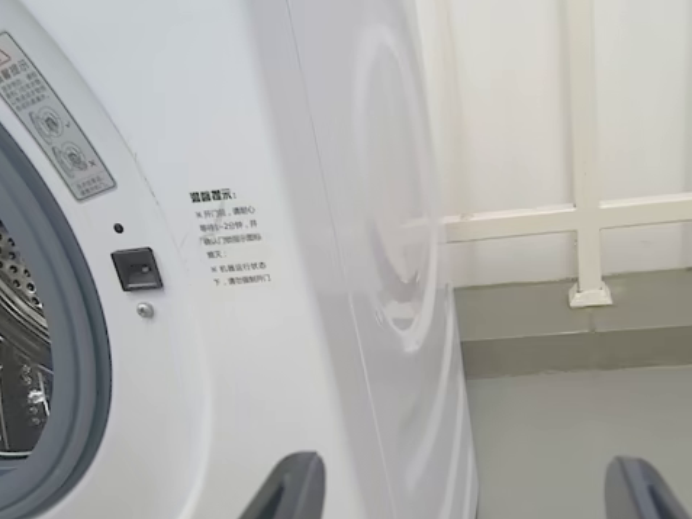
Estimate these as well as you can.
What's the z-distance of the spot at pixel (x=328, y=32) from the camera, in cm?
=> about 38.0 cm
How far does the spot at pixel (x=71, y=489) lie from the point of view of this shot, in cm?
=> about 44.3 cm
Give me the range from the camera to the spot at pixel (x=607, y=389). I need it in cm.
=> about 94.7 cm
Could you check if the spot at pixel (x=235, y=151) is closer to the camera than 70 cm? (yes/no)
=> yes
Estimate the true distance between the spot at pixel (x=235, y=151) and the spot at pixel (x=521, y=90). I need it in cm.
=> about 77.2 cm
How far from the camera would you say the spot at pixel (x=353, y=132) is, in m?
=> about 0.402 m
